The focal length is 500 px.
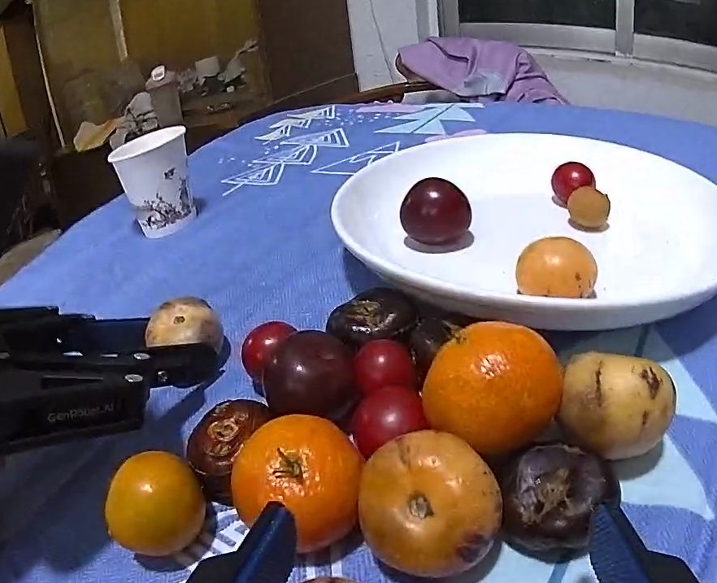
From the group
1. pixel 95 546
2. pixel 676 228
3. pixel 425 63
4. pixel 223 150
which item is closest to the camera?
pixel 95 546

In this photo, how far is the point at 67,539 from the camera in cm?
17.3

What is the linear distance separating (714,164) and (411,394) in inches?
16.59

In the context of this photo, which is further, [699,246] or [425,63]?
[425,63]

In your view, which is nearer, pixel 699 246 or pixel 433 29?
pixel 699 246

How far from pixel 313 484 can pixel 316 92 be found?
138.8 centimetres

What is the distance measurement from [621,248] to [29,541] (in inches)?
13.92

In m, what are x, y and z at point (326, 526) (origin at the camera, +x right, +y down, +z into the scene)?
(-0.011, 0.069, 0.139)

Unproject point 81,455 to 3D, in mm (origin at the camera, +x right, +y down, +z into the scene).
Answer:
(-142, 73, 214)

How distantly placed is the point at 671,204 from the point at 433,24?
1351 millimetres

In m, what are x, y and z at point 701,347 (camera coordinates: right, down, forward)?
(0.164, 0.022, 0.200)

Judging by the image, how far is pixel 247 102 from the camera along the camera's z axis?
127.1 centimetres

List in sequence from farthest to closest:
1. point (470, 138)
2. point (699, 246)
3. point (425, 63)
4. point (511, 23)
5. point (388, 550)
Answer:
point (511, 23)
point (425, 63)
point (470, 138)
point (699, 246)
point (388, 550)

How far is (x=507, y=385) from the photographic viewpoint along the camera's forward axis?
5.66 inches

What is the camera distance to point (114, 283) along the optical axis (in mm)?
365

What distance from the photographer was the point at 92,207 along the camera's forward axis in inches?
62.65

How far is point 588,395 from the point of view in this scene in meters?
0.145

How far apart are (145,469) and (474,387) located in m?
0.115

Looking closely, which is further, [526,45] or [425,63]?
[526,45]

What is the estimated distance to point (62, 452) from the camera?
218mm

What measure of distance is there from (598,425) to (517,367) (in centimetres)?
3.4

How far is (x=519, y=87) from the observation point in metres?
1.017

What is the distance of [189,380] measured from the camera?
0.744 ft
